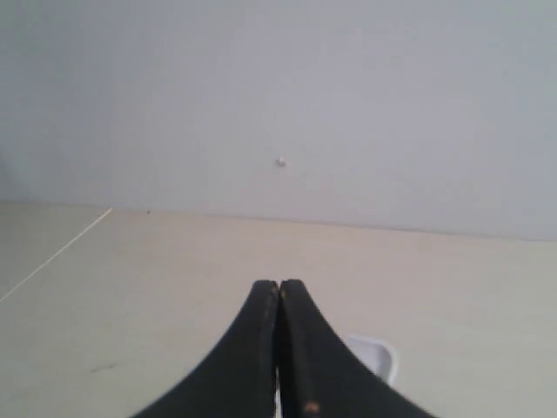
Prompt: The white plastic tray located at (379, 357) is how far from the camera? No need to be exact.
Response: 50 centimeters

